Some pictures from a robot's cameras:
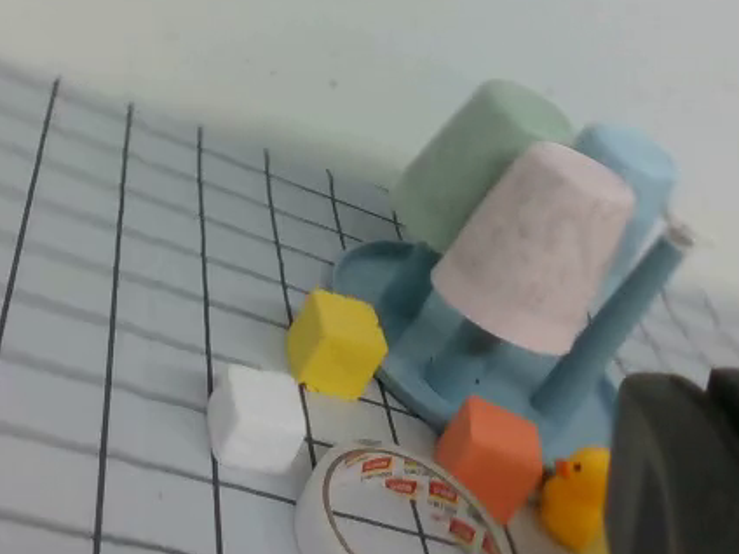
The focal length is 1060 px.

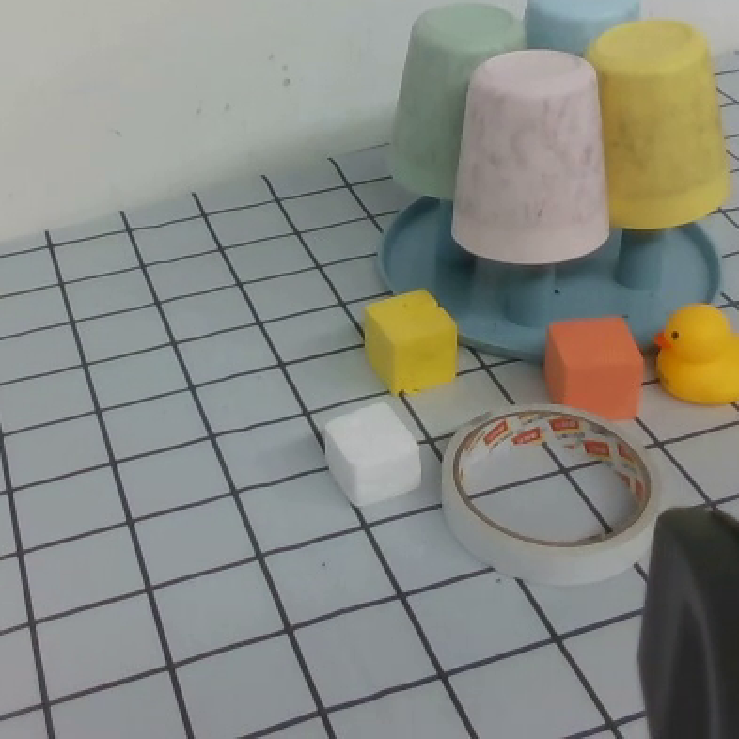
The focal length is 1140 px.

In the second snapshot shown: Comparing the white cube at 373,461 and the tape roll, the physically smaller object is the white cube.
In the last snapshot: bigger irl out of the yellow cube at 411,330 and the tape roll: the tape roll
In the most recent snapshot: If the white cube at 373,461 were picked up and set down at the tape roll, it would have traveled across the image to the right.
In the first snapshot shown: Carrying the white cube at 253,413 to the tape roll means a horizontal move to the right in the frame.
